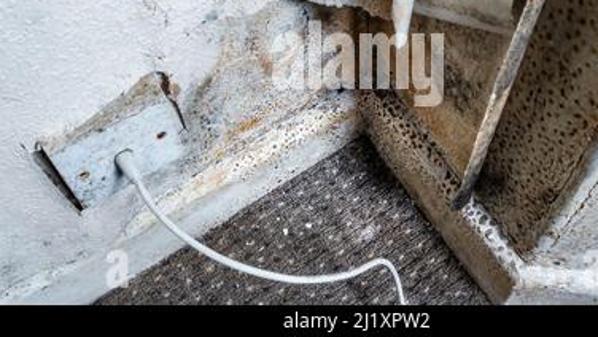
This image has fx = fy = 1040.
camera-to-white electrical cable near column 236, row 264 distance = 1.058 metres
